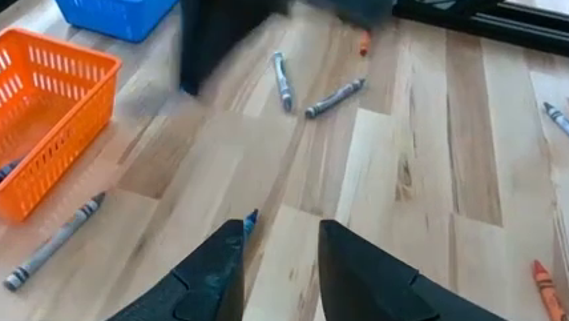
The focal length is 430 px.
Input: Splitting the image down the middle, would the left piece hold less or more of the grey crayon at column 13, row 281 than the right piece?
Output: more
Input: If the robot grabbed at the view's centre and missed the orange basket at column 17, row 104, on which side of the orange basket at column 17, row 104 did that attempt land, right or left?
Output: right
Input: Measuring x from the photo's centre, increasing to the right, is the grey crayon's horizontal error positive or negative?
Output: negative
